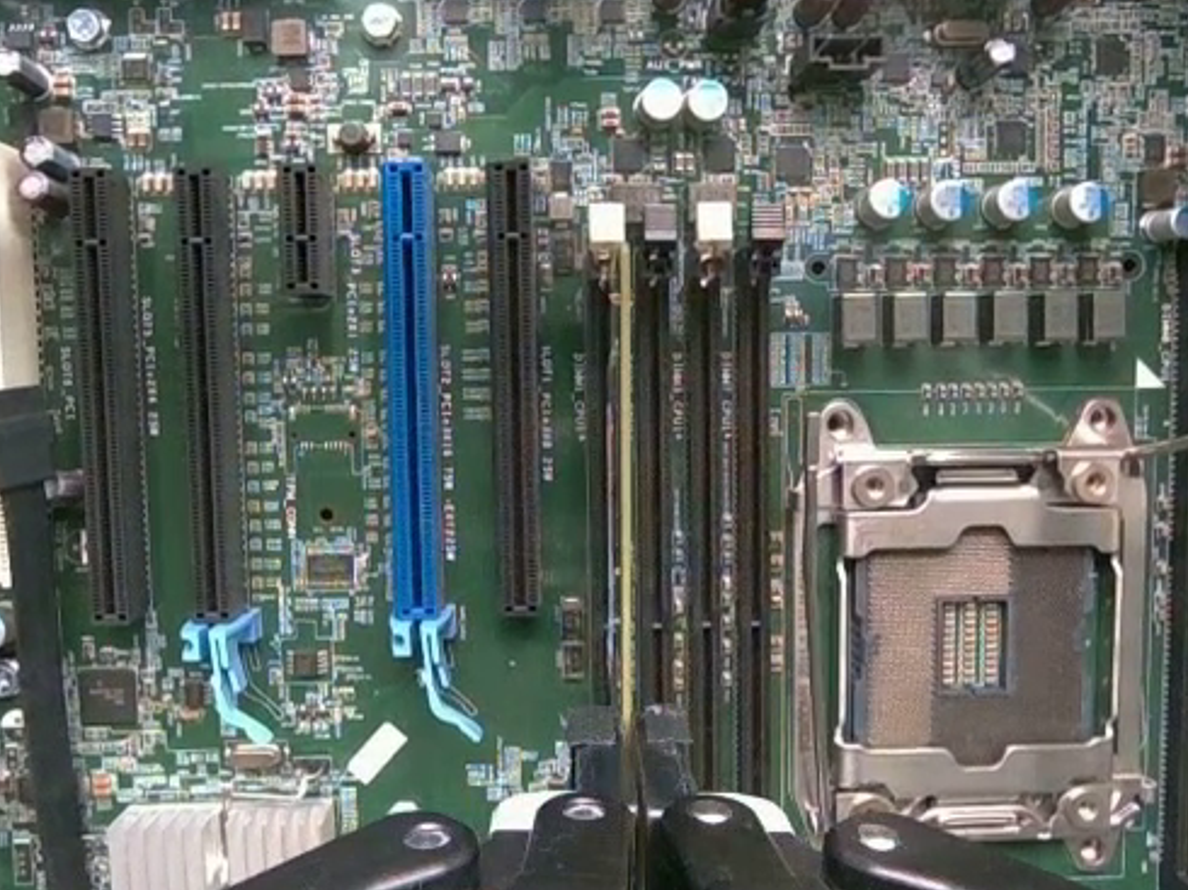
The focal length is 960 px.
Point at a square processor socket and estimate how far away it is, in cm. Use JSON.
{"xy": [973, 600], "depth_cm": 20.1}
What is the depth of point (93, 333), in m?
0.190
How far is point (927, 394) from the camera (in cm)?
20.1
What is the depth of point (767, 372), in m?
0.198
